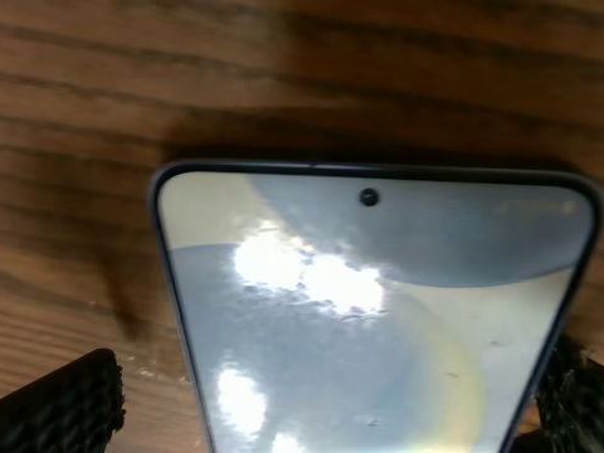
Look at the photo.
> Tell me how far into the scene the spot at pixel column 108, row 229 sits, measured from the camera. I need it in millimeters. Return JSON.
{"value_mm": 85}
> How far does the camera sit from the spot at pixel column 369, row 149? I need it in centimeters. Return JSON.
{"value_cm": 7.0}
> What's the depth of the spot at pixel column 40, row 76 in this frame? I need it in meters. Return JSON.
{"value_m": 0.069}
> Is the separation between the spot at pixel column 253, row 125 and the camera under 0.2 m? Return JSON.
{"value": true}
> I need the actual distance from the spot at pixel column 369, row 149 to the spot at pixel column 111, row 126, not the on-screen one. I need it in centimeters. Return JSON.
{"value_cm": 4.5}
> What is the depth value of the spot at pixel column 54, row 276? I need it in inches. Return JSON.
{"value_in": 3.7}
